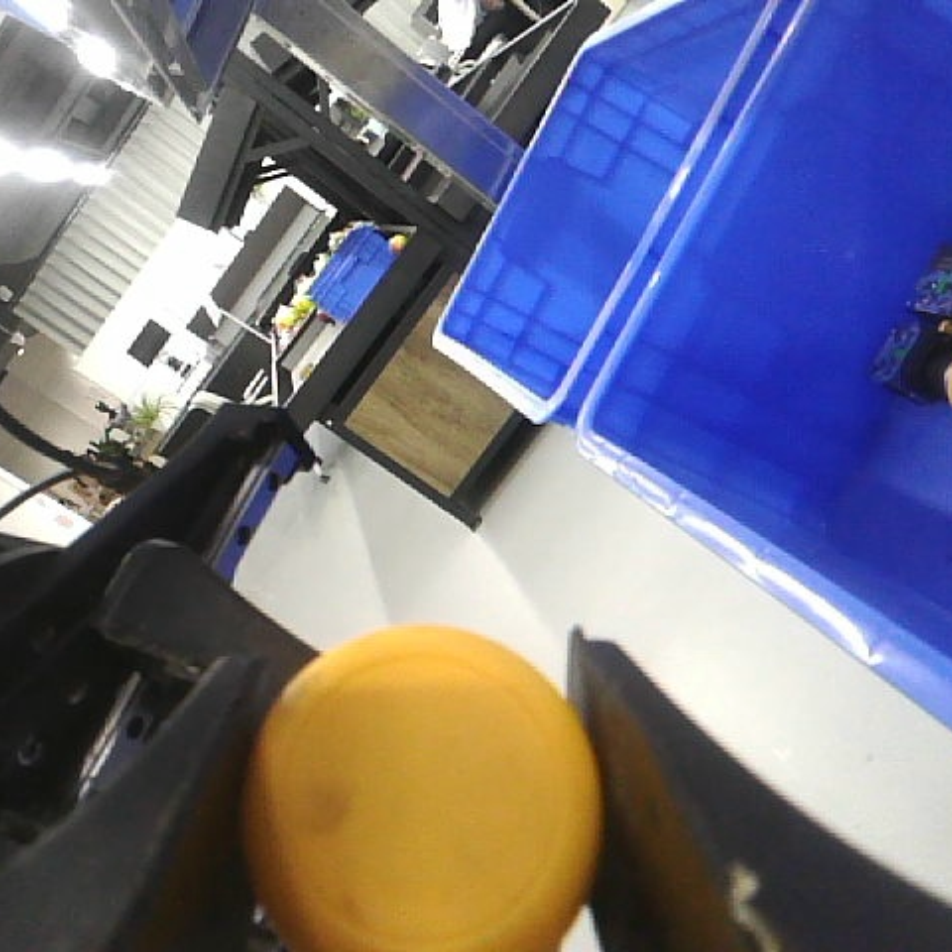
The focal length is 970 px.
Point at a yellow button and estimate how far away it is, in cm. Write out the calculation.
Position in the image: (421, 812)
Opposite edges: (246, 789), (597, 789)
Size in the image = 597 - 246 = 351 px
True size ≈ 3.5 cm
Distance = focal length · true size / size in the image = 970 · 3.5 / 351 = 9.7 cm
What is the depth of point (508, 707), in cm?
10.5
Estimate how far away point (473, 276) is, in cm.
95.6
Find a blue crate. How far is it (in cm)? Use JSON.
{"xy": [734, 407], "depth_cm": 54.7}
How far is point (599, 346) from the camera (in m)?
0.584
